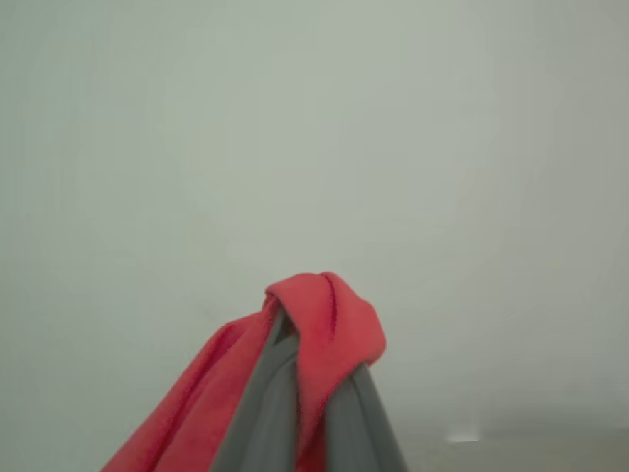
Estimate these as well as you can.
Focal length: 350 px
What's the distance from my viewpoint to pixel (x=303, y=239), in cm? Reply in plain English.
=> The range from the camera to pixel (x=303, y=239) is 58.1 centimeters.
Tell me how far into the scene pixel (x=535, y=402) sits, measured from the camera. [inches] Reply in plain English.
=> Pixel (x=535, y=402) sits 25.6 inches from the camera.
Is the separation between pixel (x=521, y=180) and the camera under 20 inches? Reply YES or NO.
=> NO.
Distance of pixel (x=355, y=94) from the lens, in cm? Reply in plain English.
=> In camera coordinates, pixel (x=355, y=94) has a depth of 56.6 centimeters.
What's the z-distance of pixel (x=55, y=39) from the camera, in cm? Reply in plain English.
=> The camera is separated from pixel (x=55, y=39) by 49.3 centimeters.
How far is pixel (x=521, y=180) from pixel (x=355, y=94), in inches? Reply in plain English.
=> The segment joining pixel (x=521, y=180) and pixel (x=355, y=94) has a length of 13.3 inches.
